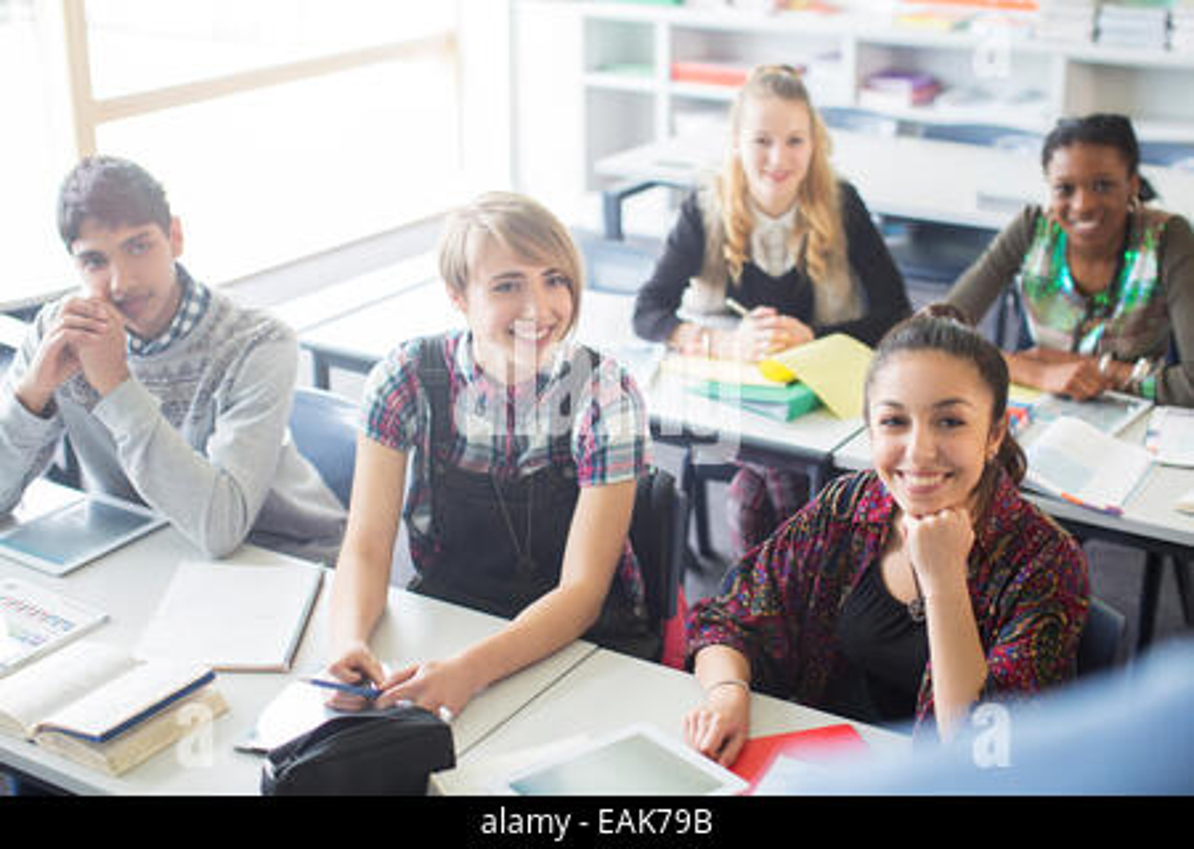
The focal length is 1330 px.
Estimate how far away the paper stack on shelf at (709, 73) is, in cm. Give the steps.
Endpoints: (670, 68), (747, 77)
Actual size ≈ 32.6 cm
Apparent size = √((747 − 670)² + (77 − 68)²) = 78 px
Distance = focal length × actual size / apparent size = 1330 × 32.6 / 78 = 555.9 cm
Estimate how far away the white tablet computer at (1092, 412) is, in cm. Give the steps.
Endpoints: (1037, 404), (1143, 418)
Actual size ≈ 20.6 cm
Apparent size = √((1143 − 1037)² + (418 − 404)²) = 107 px
Distance = focal length × actual size / apparent size = 1330 × 20.6 / 107 = 256.1 cm
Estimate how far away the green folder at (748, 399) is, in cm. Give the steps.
Endpoints: (697, 393), (815, 395)
Actual size ≈ 22.7 cm
Apparent size = √((815 − 697)² + (395 − 393)²) = 118 px
Distance = focal length × actual size / apparent size = 1330 × 22.7 / 118 = 255.9 cm
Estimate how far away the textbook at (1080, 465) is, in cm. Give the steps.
Endpoints: (1028, 440), (1135, 490)
Actual size ≈ 20.5 cm
Apparent size = √((1135 − 1028)² + (490 − 440)²) = 118 px
Distance = focal length × actual size / apparent size = 1330 × 20.5 / 118 = 231.1 cm
